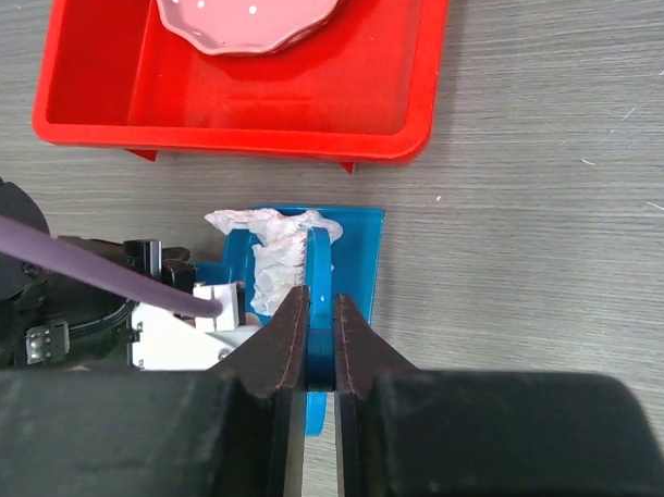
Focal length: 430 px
**Question:** Measure the dustpan seen at <360, 250> to the scrap seen at <271, 256>, straight line. (Unit: centimeters) No need to be exact. Just the number.
**Answer:** 6

**Question:** Please tell me the depth of the scrap seen at <271, 256> as seen from the camera. (Unit: centimeters) No need to be exact. Just the number.
**Answer:** 29

**Question:** Does point <147, 169> lie beyond 20cm of the camera?
**Answer:** Yes.

**Question:** Find the distance between the dustpan seen at <360, 250> and the camera. (Unit: centimeters) No need to be exact. Just the number.
**Answer:** 30

**Question:** How distant is point <147, 169> from point <155, 33> (centimeters)? No need to be exact. Just the number.
**Answer:** 12

**Question:** please estimate depth for point <474, 351>
(Unit: centimeters) No need to be exact. Just the number.
**Answer:** 28

